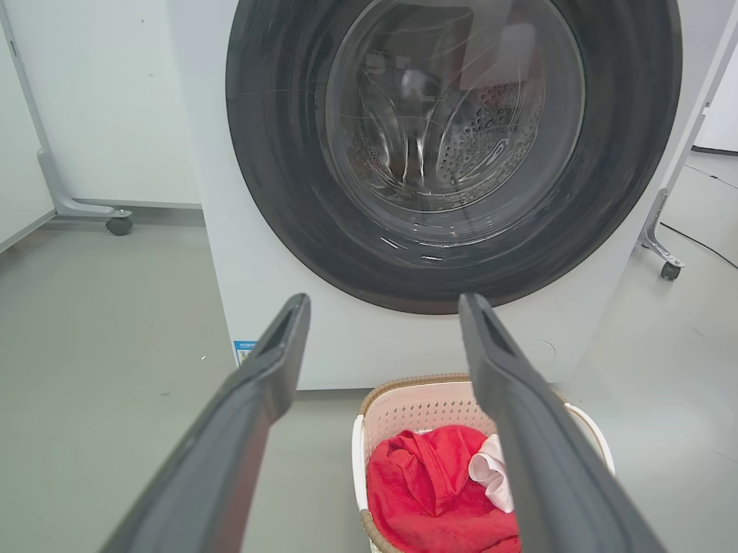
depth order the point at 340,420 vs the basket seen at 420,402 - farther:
point at 340,420
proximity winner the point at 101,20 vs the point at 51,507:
point at 51,507
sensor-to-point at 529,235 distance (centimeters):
47.8
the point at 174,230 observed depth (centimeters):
120.4
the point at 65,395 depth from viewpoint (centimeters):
63.7
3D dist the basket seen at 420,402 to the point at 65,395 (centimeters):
61.1
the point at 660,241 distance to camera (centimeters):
136.9
